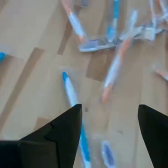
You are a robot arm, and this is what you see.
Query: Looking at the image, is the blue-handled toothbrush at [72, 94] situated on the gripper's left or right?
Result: Left.
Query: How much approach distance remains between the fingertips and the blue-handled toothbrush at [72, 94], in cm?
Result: 8.9 cm.
